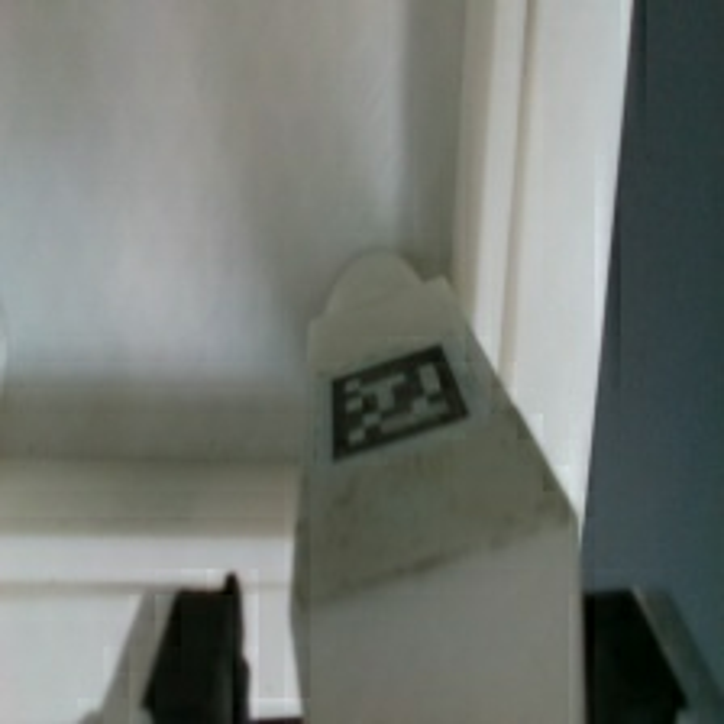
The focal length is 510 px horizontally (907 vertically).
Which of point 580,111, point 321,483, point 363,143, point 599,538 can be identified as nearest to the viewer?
point 321,483

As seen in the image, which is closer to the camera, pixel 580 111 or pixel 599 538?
pixel 580 111

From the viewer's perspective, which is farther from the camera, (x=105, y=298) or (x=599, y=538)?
(x=599, y=538)

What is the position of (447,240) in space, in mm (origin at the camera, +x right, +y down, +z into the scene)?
(21, -17, 134)

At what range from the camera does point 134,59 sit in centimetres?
12.1

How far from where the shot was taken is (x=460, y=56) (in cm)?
12.7

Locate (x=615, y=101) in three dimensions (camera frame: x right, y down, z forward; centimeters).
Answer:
(5.2, -3.0, 10.8)

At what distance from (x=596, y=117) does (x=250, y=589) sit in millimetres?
97

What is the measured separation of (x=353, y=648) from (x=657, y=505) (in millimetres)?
140

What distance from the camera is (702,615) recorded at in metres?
0.167

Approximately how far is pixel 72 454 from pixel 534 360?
0.386 feet

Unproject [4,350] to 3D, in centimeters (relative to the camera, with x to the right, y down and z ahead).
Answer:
(-9.1, -0.1, 12.8)

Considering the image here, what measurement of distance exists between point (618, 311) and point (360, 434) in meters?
0.104

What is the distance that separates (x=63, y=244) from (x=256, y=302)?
0.155 feet

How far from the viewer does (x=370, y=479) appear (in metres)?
0.065

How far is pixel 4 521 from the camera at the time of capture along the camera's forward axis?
0.116 metres

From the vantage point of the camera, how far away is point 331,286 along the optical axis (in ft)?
0.438

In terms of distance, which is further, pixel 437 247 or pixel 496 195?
pixel 437 247

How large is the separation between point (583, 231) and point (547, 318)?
13mm

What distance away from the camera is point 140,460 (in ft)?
0.447

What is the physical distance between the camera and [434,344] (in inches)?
3.61

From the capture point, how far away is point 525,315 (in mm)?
114

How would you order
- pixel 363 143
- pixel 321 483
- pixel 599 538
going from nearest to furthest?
1. pixel 321 483
2. pixel 363 143
3. pixel 599 538
